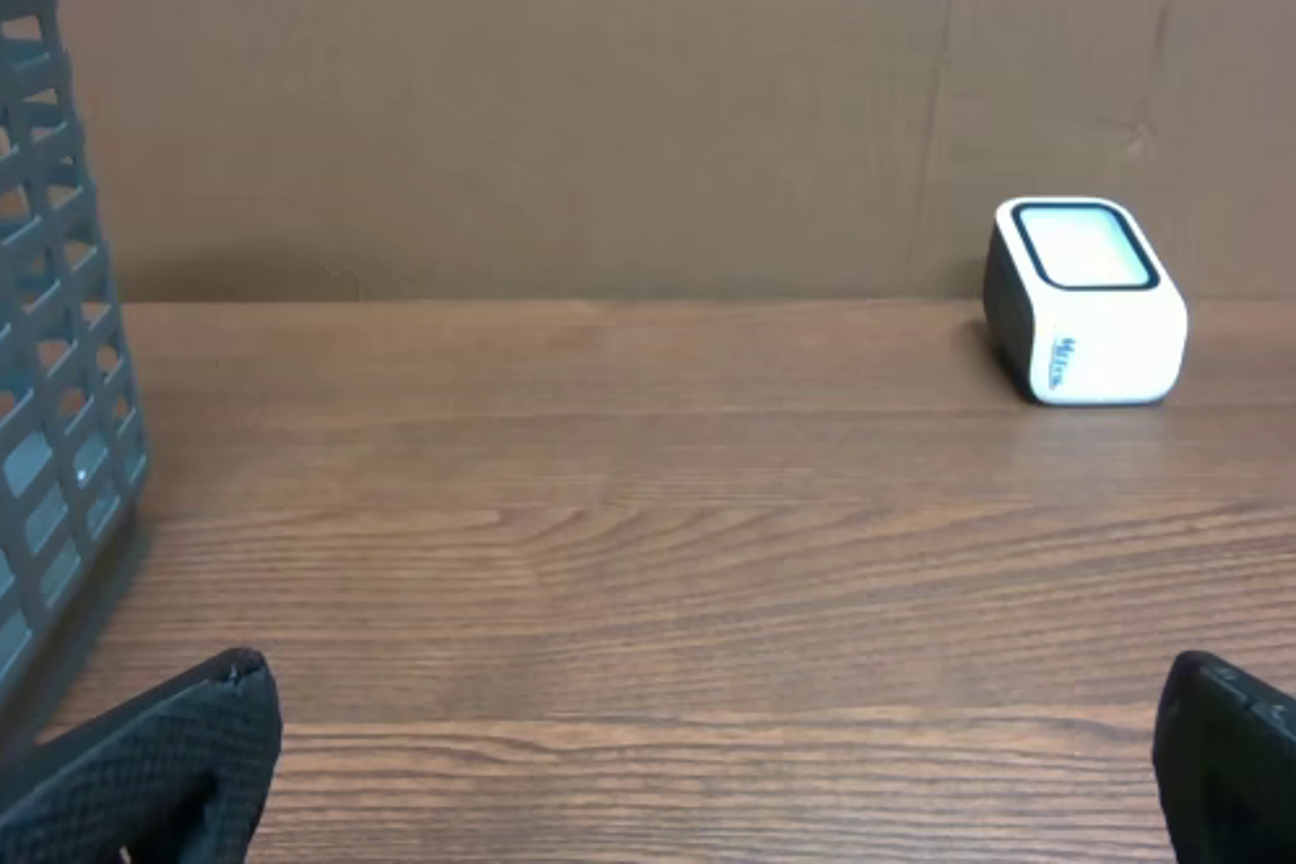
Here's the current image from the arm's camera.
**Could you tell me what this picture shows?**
A wooden surface seen between two dark gripper fingers, with a small boxy white and black object towards the back right and part of a grey lattice-sided basket on the left.

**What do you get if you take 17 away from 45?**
Taking 17 away from 45 leaves 28.

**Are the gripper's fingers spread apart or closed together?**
They are spread apart.

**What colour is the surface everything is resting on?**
It is brown.

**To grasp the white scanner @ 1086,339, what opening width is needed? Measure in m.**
0.111 m

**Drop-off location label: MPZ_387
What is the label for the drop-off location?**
MPZ_387

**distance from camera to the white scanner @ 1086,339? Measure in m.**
0.464 m

